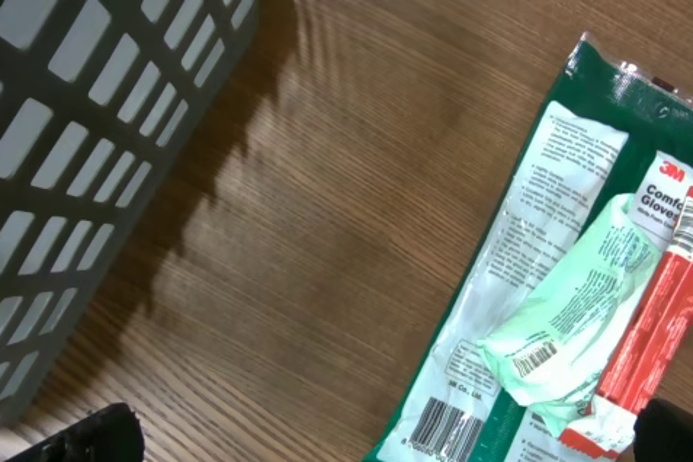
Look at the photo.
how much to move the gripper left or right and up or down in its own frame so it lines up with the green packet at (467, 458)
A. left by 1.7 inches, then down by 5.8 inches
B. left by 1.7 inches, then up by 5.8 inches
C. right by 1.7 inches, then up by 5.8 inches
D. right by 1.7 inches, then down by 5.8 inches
D
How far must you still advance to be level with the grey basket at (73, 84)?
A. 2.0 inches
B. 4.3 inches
B
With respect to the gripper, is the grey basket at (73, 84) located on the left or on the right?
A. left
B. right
A
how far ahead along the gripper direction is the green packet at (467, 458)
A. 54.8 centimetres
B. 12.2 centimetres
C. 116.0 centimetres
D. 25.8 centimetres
B
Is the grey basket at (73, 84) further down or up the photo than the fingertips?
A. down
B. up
B
